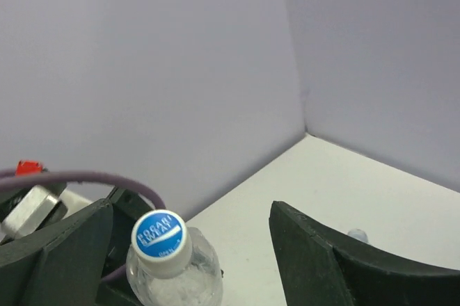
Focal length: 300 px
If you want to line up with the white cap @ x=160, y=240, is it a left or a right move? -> left
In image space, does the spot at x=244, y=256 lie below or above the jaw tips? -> below
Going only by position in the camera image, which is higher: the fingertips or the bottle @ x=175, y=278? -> the fingertips
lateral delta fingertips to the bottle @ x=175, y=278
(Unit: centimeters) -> left by 1.0 centimeters
